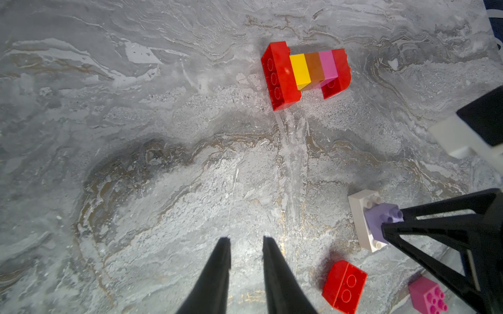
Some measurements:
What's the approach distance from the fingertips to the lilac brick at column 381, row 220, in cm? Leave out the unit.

8.4

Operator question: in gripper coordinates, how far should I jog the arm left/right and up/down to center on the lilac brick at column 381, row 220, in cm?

right by 15.6; down by 7.4

